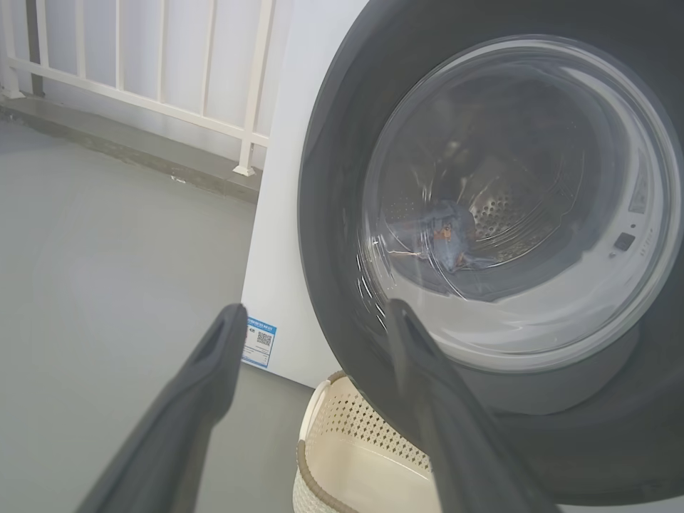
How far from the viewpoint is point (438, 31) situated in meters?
0.355

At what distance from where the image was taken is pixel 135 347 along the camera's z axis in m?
0.631

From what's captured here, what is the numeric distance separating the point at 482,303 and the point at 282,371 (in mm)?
370

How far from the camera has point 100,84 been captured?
116.2 cm

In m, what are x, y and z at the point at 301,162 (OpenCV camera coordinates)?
(-0.053, -0.122, 0.442)

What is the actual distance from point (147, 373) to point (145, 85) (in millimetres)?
1043

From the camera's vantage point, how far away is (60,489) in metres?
0.410

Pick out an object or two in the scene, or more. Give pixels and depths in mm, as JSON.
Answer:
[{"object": "basket", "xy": [353, 449], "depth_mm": 582}]

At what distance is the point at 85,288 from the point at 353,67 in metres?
0.719

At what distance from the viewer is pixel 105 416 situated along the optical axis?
504 mm

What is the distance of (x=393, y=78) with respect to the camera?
15.23 inches

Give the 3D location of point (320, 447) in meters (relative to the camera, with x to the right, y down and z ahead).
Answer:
(-0.034, 0.307, 0.557)

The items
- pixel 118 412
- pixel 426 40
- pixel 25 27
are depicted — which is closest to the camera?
pixel 426 40

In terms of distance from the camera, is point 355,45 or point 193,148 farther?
point 193,148

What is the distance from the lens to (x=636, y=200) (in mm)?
425

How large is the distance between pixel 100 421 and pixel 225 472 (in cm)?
20.3

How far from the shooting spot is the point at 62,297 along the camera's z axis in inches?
26.64

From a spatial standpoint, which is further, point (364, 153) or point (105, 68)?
point (105, 68)
